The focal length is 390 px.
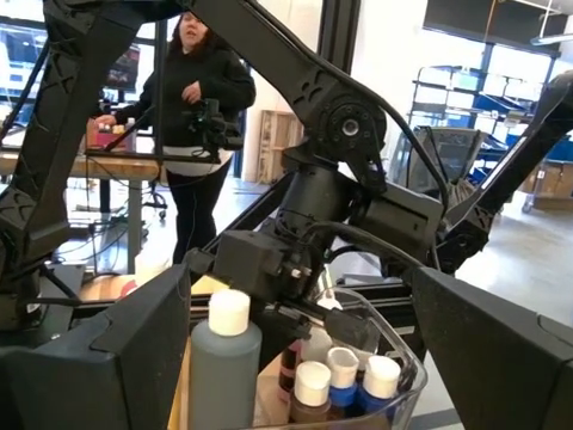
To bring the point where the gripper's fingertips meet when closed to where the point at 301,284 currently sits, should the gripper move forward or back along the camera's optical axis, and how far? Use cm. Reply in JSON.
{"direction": "forward", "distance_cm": 19.8}

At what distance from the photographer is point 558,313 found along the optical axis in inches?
98.66

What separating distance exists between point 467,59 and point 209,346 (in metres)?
5.491

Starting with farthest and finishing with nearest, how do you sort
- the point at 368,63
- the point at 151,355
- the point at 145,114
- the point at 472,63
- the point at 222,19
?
the point at 472,63 → the point at 368,63 → the point at 145,114 → the point at 222,19 → the point at 151,355

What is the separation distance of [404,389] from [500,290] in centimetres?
289.5

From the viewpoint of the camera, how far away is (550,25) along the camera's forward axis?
16.375 ft

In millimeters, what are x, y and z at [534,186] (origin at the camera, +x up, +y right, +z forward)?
(371, 3276, 5135)

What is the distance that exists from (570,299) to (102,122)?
126.19 inches

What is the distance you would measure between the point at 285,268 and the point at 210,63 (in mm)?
1694

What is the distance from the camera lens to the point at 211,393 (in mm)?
257

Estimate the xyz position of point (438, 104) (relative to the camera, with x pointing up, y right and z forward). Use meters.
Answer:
(1.362, 1.877, 4.797)

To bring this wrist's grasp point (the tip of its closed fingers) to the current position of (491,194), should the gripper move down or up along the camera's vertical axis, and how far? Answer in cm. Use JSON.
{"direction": "up", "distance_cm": 5.2}

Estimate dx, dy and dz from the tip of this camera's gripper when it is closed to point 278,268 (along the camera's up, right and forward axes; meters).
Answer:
(-0.017, -0.014, 0.163)

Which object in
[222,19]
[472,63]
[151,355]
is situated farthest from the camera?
[472,63]

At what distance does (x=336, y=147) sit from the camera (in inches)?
12.49

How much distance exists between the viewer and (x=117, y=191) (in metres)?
3.153

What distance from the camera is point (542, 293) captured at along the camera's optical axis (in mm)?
2796

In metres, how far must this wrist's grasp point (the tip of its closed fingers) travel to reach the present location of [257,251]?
0.166

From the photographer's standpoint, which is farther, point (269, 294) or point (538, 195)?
point (538, 195)

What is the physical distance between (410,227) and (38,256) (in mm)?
389

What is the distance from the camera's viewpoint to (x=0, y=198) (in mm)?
391

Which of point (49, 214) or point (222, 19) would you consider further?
point (49, 214)

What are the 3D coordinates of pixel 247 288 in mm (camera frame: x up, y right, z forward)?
(-53, -28, 277)

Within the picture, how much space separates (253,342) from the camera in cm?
26.6

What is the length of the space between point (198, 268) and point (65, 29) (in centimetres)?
23.7

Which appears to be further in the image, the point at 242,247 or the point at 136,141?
the point at 136,141

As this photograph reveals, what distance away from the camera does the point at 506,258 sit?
347.0 centimetres
